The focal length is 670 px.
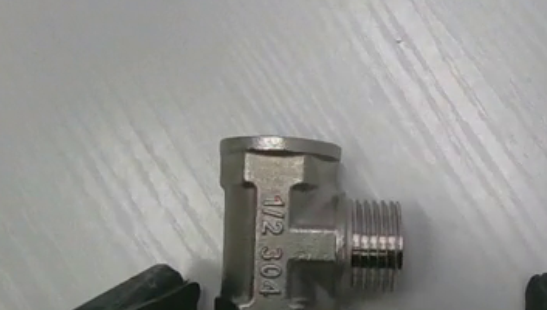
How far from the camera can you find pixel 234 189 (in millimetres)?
137

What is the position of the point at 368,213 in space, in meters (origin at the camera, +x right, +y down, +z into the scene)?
(0.020, 0.012, 0.138)

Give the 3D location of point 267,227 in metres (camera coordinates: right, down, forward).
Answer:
(-0.001, 0.014, 0.133)

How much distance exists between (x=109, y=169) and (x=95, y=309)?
48 millimetres

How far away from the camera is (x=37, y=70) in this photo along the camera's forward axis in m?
0.175

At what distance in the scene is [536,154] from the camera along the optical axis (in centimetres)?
14.5

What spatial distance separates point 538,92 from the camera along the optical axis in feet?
0.483

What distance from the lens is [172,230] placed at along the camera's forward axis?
6.33 inches

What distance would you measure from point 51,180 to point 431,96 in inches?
3.67

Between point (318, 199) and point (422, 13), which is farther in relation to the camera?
point (422, 13)

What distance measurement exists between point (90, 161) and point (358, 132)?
65 mm

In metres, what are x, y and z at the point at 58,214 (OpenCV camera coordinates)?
(-0.051, 0.015, 0.168)

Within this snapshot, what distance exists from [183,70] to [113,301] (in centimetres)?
6.3

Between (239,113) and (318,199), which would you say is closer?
(318,199)

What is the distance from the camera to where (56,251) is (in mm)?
167

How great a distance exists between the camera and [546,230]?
0.467 feet

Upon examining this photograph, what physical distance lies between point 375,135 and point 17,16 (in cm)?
9.4

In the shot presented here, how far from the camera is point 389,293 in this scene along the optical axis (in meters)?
0.148

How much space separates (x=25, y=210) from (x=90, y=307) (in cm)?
4.9

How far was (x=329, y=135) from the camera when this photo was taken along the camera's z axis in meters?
0.156
